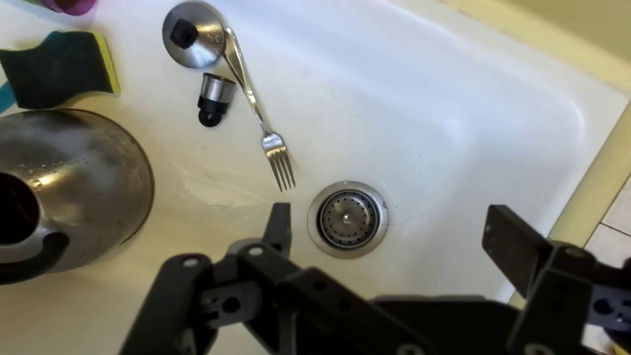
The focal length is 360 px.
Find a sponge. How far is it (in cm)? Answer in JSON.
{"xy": [59, 68], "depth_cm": 42.1}
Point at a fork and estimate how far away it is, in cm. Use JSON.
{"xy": [249, 98], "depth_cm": 45.2}
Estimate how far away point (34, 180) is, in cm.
34.4
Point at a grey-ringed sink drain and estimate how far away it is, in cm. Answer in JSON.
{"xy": [348, 254], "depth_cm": 50.9}
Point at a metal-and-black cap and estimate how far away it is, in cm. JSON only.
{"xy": [215, 98], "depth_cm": 42.9}
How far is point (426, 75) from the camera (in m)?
0.393
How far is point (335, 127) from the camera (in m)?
0.467
